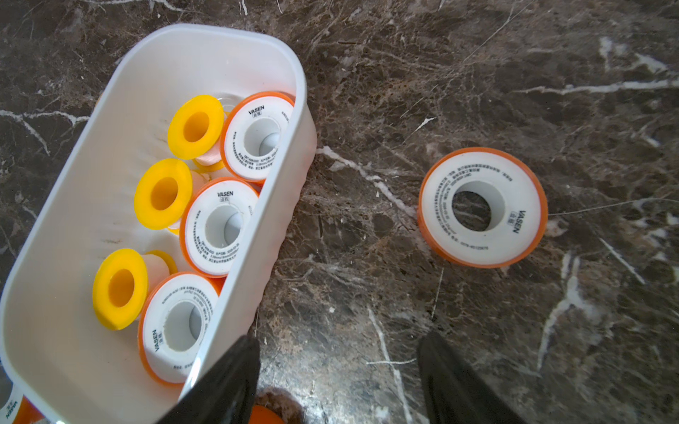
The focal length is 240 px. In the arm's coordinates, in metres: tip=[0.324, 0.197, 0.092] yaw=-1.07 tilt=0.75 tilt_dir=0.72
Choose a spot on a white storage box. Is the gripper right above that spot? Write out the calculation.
White storage box: pixel (74, 363)
Where the gripper would land: (361, 316)
Error right in the picture ≈ -0.191 m
Error up in the picture ≈ -0.030 m
Picture right, in the arm's axes = (cos(yaw), sin(yaw)) = (cos(-1.07), sin(-1.07)) = (0.480, -0.877)
Picture up, in the arm's axes = (-sin(yaw), cos(yaw)) = (0.877, 0.480)
Move = error right × picture right + error up × picture up = -0.191 × (0.480, -0.877) + (-0.030) × (0.877, 0.480) = (-0.118, 0.153) m
Goal = tip + move = (0.324, 0.197) + (-0.118, 0.153) = (0.206, 0.350) m
Distance to move = √((-0.118)² + 0.153²) = 0.193 m
Lined up (within 0.02 m)? 0.193 ≥ 0.02, so no
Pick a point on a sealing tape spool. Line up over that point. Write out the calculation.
Sealing tape spool: pixel (484, 171)
Where the gripper would land: (361, 316)
Error right in the picture ≈ 0.083 m
Error up in the picture ≈ 0.087 m
Picture right, in the arm's axes = (cos(yaw), sin(yaw)) = (cos(-1.07), sin(-1.07)) = (0.480, -0.877)
Picture up, in the arm's axes = (-sin(yaw), cos(yaw)) = (0.877, 0.480)
Move = error right × picture right + error up × picture up = 0.083 × (0.480, -0.877) + 0.087 × (0.877, 0.480) = (0.116, -0.031) m
Goal = tip + move = (0.324, 0.197) + (0.116, -0.031) = (0.440, 0.166) m
Distance to move = √(0.116² + (-0.031)²) = 0.120 m
Lined up already (within 0.02 m)? 0.120 ≥ 0.02, so no
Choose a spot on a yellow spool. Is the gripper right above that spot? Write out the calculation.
Yellow spool: pixel (131, 272)
Where the gripper would land: (361, 316)
Error right in the picture ≈ -0.188 m
Error up in the picture ≈ 0.027 m
Picture right, in the arm's axes = (cos(yaw), sin(yaw)) = (cos(-1.07), sin(-1.07)) = (0.480, -0.877)
Picture up, in the arm's axes = (-sin(yaw), cos(yaw)) = (0.877, 0.480)
Move = error right × picture right + error up × picture up = -0.188 × (0.480, -0.877) + 0.027 × (0.877, 0.480) = (-0.067, 0.178) m
Goal = tip + move = (0.324, 0.197) + (-0.067, 0.178) = (0.257, 0.375) m
Distance to move = √((-0.067)² + 0.178²) = 0.190 m
Lined up (within 0.02 m)? 0.190 ≥ 0.02, so no
